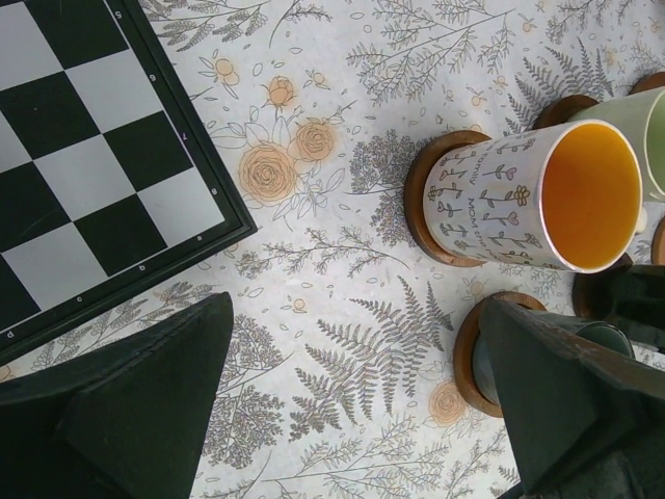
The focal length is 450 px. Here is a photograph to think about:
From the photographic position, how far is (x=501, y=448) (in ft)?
1.29

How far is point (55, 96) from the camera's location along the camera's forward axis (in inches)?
9.57

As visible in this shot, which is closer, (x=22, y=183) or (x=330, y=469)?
(x=22, y=183)

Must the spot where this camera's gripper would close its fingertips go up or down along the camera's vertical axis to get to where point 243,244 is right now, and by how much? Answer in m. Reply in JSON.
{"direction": "up", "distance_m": 0.023}

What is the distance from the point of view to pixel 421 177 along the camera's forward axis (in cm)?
33.4

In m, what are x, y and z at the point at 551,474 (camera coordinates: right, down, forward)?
(0.049, 0.050, 0.095)

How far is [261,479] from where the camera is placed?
1.035ft

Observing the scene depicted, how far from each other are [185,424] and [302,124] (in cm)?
23.9

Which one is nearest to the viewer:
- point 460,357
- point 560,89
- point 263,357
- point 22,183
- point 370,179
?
point 22,183

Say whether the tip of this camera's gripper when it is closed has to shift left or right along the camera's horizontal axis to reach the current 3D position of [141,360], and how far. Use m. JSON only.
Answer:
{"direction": "left", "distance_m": 0.047}

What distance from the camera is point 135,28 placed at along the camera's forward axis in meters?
0.25

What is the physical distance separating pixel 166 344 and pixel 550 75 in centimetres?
41.1

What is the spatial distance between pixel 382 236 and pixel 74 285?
20.1 cm

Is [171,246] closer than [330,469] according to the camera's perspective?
Yes

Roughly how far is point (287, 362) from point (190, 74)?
200mm

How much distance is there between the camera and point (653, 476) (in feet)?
0.20

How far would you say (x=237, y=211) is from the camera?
11.00 inches

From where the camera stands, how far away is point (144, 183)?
0.26 meters

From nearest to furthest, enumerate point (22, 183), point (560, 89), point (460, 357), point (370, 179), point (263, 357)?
point (22, 183) → point (263, 357) → point (370, 179) → point (460, 357) → point (560, 89)

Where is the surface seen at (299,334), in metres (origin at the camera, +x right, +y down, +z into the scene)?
(-0.023, 0.060, 0.320)

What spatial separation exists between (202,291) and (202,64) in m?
0.14

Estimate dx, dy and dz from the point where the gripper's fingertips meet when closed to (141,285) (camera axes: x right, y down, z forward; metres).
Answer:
(-0.117, 0.000, 0.114)

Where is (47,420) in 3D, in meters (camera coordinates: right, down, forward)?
(-0.040, 0.024, 0.065)

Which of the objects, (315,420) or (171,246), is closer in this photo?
(171,246)

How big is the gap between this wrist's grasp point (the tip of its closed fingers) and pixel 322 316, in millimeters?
179

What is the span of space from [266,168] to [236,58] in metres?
0.07

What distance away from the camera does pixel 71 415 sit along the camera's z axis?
0.229ft
